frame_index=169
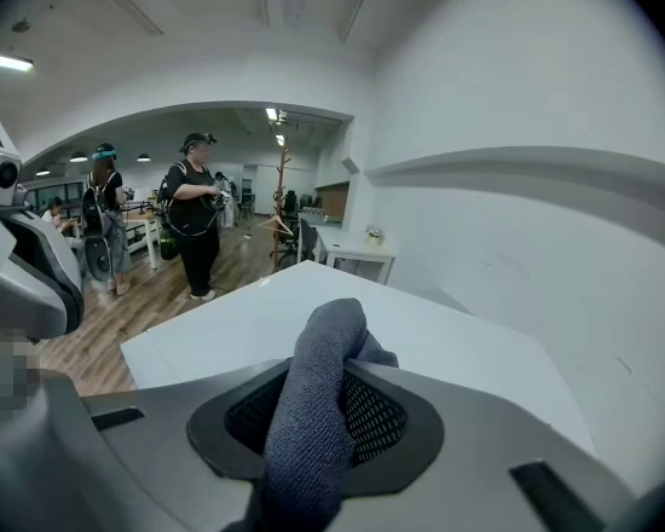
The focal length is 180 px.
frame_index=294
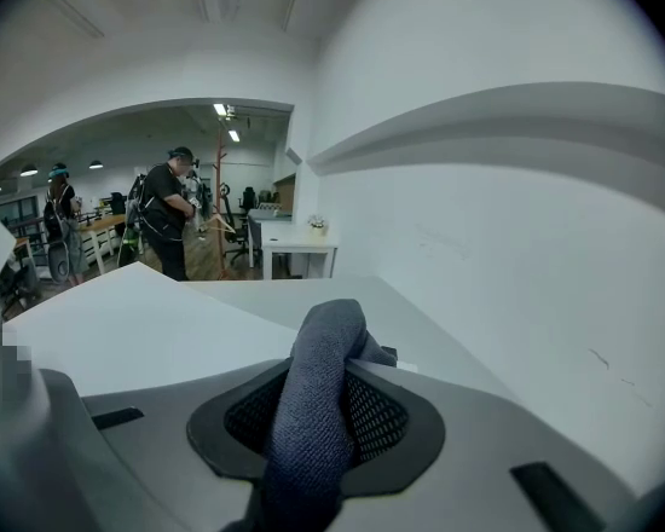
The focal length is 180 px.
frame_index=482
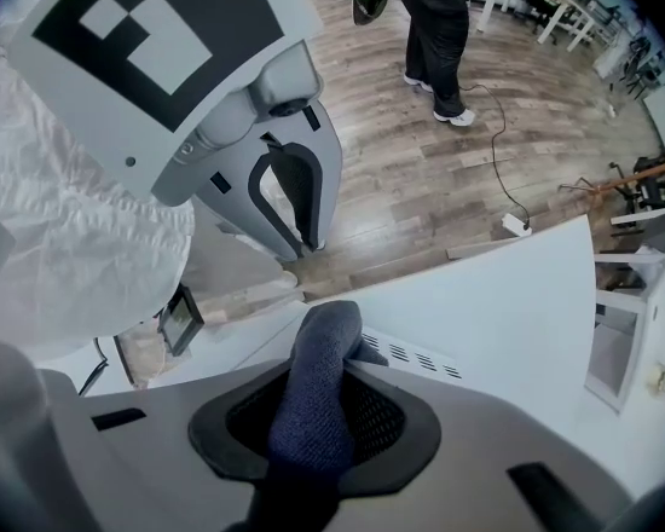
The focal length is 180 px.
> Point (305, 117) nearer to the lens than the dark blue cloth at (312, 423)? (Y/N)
N.
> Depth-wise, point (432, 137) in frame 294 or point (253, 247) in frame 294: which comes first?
Looks like point (432, 137) in frame 294.
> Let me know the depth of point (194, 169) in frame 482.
Maybe 0.07 metres.
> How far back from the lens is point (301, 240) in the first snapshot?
Close to 2.58 metres.
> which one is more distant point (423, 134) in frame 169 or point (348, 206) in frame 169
Farther: point (348, 206) in frame 169
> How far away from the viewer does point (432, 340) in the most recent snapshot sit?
Depth: 0.27 metres.
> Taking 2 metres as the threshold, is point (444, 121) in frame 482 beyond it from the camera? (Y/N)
N.
